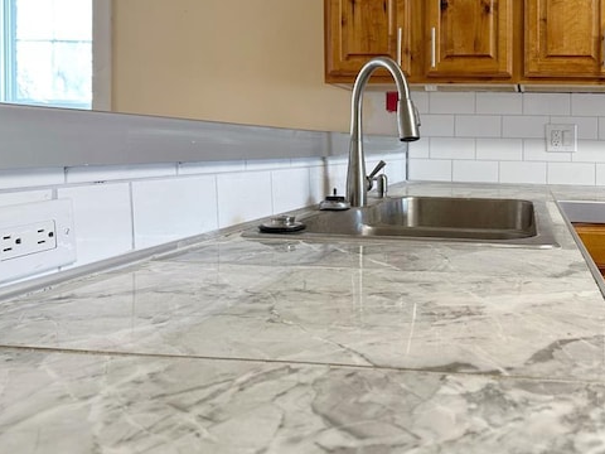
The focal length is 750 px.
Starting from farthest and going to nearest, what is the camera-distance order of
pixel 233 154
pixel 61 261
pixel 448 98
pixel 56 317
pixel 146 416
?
pixel 448 98
pixel 233 154
pixel 61 261
pixel 56 317
pixel 146 416

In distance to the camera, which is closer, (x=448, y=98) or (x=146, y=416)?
(x=146, y=416)

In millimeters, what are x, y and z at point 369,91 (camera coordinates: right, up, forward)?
(233, 468, 2601)

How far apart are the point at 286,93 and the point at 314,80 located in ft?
0.35

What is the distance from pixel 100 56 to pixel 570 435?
172 cm

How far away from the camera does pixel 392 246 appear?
3.26 feet

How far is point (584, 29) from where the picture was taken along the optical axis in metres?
2.20

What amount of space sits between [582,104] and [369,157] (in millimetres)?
909

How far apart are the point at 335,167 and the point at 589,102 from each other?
4.02ft

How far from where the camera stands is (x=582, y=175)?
258 centimetres

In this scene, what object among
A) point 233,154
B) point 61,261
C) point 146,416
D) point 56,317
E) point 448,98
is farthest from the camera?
point 448,98

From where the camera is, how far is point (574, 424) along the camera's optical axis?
1.07 feet

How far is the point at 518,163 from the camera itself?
8.60ft

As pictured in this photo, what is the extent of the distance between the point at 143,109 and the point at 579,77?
1.40 metres

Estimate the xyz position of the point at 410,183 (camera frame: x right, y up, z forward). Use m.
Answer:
(0.37, 0.15, 2.57)

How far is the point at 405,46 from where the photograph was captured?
2.26 m

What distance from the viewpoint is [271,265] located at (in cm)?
82

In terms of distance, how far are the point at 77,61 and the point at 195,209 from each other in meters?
0.38

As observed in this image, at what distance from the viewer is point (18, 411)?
1.11 feet

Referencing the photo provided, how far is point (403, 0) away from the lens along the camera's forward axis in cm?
227

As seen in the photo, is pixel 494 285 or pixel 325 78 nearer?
pixel 494 285

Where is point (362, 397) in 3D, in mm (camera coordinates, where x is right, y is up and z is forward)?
(29, -82, 359)

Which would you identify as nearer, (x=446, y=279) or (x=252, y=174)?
(x=446, y=279)
